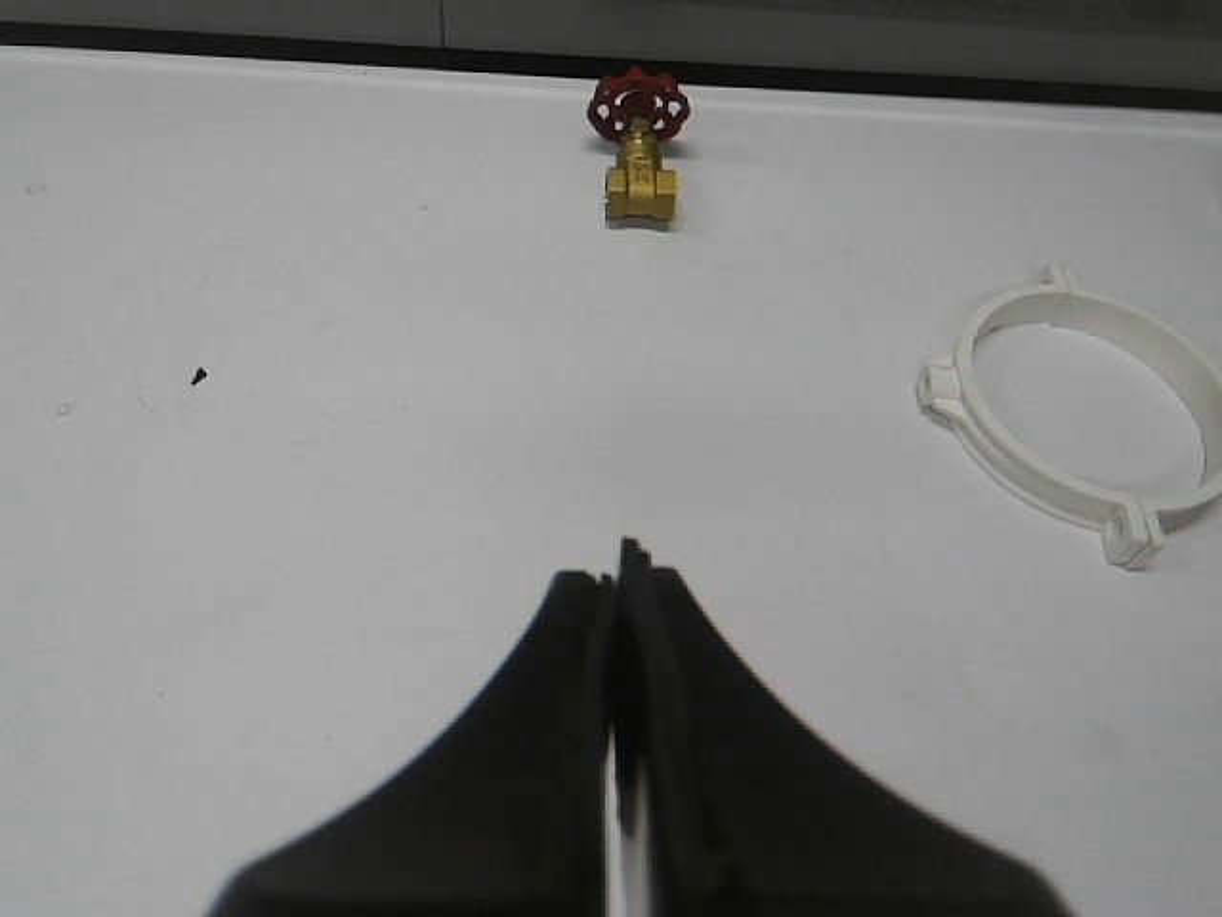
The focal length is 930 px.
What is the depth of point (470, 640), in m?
0.333
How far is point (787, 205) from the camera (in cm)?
48.7
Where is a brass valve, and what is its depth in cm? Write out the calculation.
Position in the image: (638, 109)
Edge pixels: (634, 215), (640, 68)
Size in pixels = √((640 − 634)² + (215 − 68)²) = 147 px
Actual size ≈ 7.5 cm
Distance from the camera = focal length × actual size / size in pixels = 930 × 7.5 / 147 = 47.4 cm
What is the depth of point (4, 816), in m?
0.288
